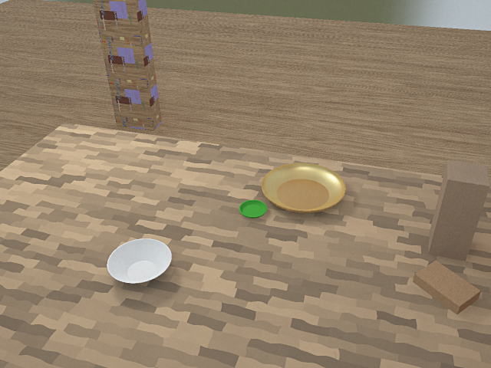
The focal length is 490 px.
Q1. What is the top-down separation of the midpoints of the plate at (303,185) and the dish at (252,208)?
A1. 122mm

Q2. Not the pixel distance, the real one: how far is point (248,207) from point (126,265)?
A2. 279mm

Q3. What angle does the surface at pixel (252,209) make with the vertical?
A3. 90 deg

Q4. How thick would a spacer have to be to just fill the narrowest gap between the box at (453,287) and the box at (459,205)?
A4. 35mm

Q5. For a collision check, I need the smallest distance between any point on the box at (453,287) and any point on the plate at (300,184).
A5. 218mm

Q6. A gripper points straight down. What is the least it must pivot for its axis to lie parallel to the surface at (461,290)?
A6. 90 deg

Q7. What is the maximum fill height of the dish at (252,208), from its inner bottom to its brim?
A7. 7mm

